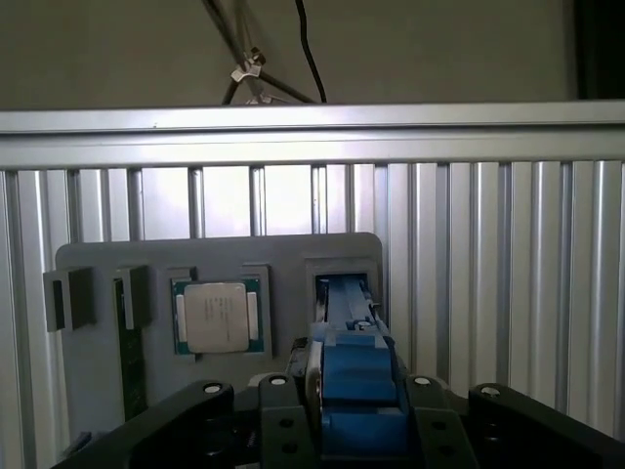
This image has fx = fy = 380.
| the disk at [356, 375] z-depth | 4 in |
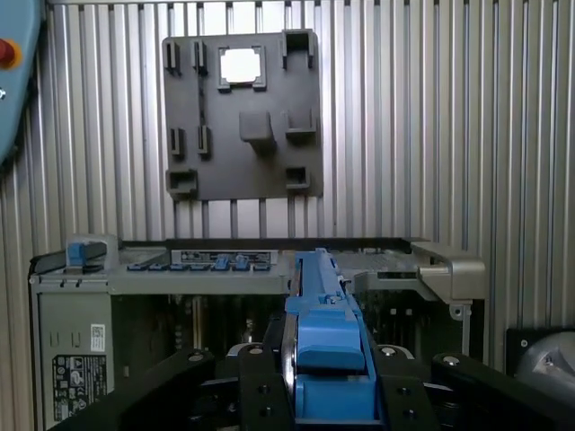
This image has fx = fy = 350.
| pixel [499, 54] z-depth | 19 in |
